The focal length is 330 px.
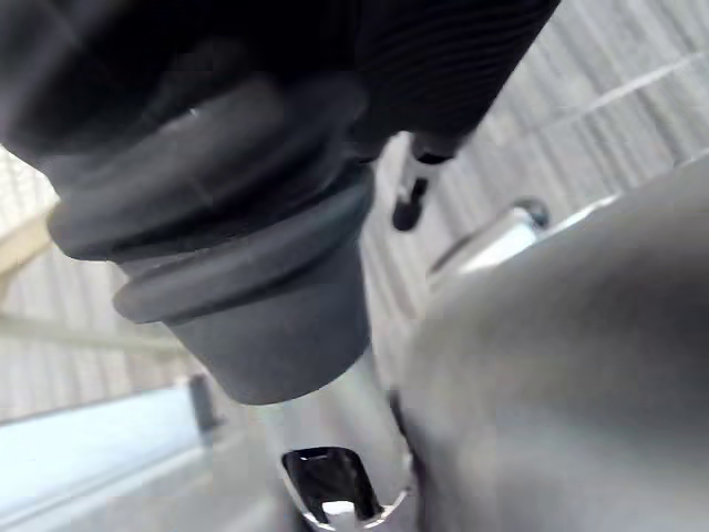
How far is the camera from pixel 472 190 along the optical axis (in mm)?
599

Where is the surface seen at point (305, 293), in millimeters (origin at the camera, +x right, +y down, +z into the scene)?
(-7, 3, 61)

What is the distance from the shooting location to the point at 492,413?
112mm

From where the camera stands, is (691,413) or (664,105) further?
(664,105)

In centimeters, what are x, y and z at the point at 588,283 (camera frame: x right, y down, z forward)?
(5.9, 0.1, 8.0)

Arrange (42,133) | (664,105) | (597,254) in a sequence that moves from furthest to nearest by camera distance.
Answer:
(664,105)
(597,254)
(42,133)

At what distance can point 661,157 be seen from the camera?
19.38 inches

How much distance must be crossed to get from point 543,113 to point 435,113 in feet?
2.02

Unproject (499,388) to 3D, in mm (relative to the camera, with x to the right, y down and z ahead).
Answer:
(53, 38, 116)

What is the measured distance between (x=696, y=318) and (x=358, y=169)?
78 mm

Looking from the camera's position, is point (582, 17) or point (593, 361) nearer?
point (593, 361)

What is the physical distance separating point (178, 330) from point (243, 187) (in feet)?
0.09

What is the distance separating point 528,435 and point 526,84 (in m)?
0.66

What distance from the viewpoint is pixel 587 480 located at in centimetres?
9.3

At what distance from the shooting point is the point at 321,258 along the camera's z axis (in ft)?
0.20

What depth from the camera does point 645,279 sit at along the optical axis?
0.241 ft

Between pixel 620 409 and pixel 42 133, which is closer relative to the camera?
pixel 42 133

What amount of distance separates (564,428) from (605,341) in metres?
0.03

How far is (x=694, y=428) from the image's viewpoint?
0.09 meters

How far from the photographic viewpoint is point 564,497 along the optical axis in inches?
3.70

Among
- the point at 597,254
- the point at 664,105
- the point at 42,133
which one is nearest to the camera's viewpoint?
the point at 42,133

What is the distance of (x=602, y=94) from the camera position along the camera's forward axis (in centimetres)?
52.9

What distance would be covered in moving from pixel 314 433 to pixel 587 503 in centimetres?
8.1
